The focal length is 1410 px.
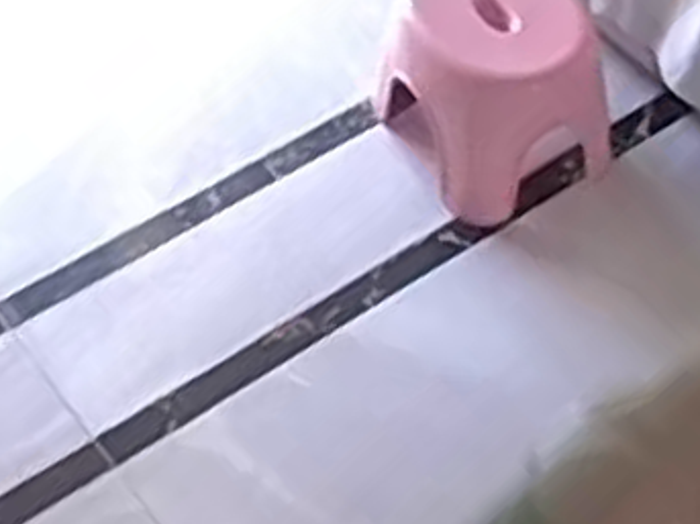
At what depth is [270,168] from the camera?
188.4 cm

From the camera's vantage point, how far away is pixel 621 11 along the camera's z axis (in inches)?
70.66

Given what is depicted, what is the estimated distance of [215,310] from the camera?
5.688 ft

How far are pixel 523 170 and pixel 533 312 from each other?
7.54 inches

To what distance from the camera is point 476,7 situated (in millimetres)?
1722

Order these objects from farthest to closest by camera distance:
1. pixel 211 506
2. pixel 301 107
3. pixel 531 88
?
pixel 301 107 → pixel 531 88 → pixel 211 506

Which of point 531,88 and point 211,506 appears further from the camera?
point 531,88

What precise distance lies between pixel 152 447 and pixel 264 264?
0.315 metres

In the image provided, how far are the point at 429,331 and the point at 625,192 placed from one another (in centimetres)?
35.2

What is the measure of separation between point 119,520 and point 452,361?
40.8cm

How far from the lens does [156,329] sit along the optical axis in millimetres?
1710

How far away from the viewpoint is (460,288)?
166.3 centimetres

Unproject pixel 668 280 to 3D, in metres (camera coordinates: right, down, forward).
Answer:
(0.396, 0.023, 1.741)

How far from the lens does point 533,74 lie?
1664mm

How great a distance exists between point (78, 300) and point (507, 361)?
1.699 feet

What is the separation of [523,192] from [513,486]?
420 millimetres

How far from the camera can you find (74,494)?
154.8 cm

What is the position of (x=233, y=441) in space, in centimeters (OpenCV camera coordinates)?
(-12.8, 19.8, 156.4)

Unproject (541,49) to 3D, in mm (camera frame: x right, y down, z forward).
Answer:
(228, -251, 1680)

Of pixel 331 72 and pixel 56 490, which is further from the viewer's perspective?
pixel 331 72

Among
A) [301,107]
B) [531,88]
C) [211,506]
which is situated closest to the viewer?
[211,506]

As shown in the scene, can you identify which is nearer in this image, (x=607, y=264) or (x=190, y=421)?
(x=190, y=421)

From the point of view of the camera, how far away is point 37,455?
1.597 meters
